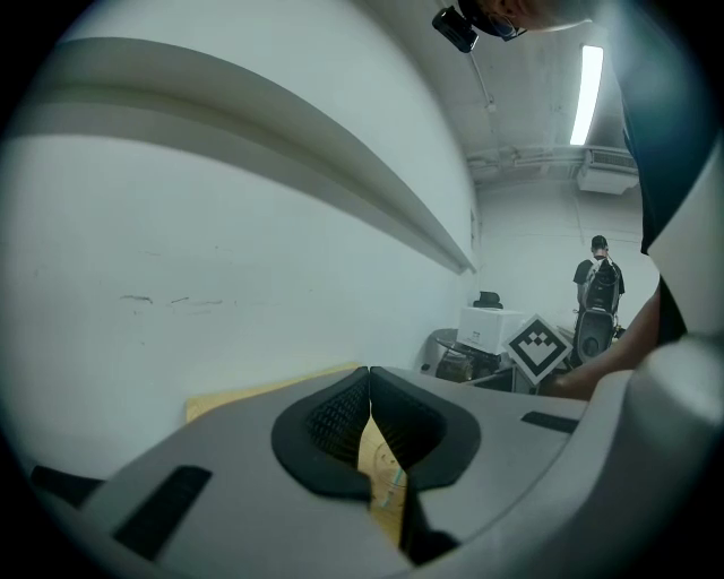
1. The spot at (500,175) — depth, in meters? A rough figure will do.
Roughly 2.00 m
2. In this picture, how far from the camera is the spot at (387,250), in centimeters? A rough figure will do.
Roughly 82 cm
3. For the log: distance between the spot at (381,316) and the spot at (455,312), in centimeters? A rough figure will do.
Roughly 167 cm
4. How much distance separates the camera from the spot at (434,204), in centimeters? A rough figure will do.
Roughly 89 cm
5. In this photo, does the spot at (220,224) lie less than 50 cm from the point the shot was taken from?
Yep
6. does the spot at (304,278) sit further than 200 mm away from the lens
Yep
